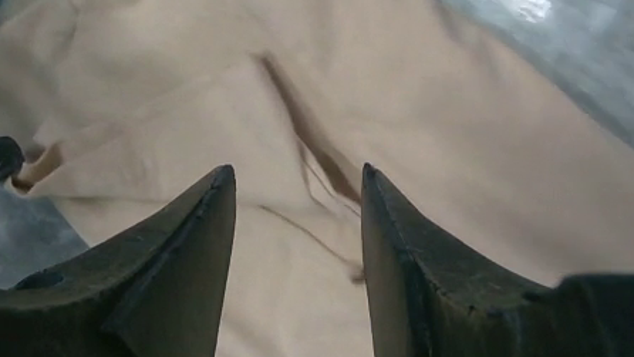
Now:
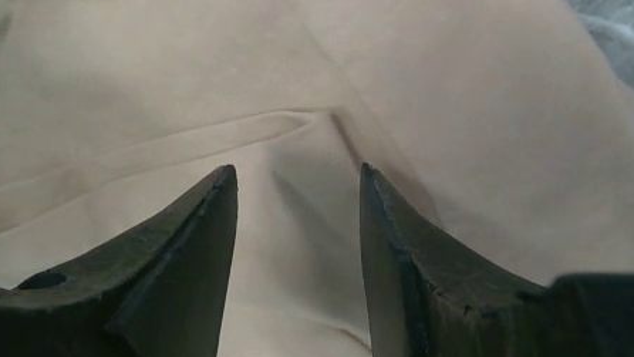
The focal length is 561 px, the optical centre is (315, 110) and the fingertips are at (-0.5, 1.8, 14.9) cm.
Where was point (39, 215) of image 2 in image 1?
[95, 149]
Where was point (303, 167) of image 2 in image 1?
[254, 96]
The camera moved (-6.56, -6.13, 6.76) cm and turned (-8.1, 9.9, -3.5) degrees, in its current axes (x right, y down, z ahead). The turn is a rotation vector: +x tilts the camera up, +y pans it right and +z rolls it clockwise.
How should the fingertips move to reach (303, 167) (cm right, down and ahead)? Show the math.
Match in image 1: (254, 96)
Lens distortion: small
With the camera's turn undone = (254, 96) rotated by (8.1, -9.9, 3.5) degrees = (155, 7)
Shift in y = 7 - 167 = -160 px
Pixels from centre = 7 - 110 = -103 px
Depth = (focal length * move down - pixels from centre * move ahead) / shift = (561 * (-6.13) - (-103) * 6.76) / (-160) = (-3438.93 - (-696.28)) / (-160) = -2742.65 / (-160) = 17.1 cm
Right of the camera = (x - centre x) * depth / focal length = (303 - 315) * 17.1 / 561 = -0.4 cm
Down from the camera = (y - centre y) * depth / focal length = (167 - 110) * 17.1 / 561 = 1.7 cm
Offset = (right, down, depth) - fingertips = (-0.4, 1.7, 17.1) - (-0.5, 1.8, 14.9) = (0.1, -0.1, 2.2) cm
If I closed now, would that point be between the fingertips? maybe
